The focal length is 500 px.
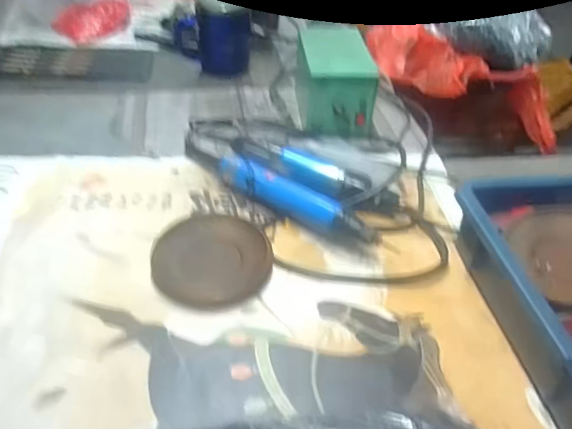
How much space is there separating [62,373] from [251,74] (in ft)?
1.865

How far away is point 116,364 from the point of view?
41.8 cm

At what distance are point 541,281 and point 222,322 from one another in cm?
29.5

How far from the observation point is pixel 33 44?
846mm

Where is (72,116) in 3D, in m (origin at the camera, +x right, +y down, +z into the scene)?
(-0.302, -0.138, 0.714)

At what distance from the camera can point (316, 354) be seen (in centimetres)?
43.8

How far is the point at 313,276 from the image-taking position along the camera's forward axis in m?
0.505

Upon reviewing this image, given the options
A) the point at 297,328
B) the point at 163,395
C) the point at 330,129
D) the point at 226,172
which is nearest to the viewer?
the point at 163,395

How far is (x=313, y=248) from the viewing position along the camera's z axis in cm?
53.6

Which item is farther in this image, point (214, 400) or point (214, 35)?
point (214, 35)

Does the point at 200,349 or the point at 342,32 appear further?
the point at 342,32

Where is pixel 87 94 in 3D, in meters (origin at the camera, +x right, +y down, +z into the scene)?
(-0.299, -0.181, 0.759)

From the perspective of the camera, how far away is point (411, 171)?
0.646 metres

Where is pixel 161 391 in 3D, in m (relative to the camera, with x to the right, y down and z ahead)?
(-0.099, 0.142, 0.401)

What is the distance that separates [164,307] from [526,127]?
0.763 metres

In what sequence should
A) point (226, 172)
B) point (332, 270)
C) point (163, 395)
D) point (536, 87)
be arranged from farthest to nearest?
1. point (536, 87)
2. point (226, 172)
3. point (332, 270)
4. point (163, 395)

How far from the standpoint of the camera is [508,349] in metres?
0.450

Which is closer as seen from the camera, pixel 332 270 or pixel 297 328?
pixel 297 328

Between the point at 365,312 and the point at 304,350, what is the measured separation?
0.074 meters

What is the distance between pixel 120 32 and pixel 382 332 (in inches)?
29.78

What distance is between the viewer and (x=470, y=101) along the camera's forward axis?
3.042 feet

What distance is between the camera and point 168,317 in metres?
0.455

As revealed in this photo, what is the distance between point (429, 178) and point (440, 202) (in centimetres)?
4.7
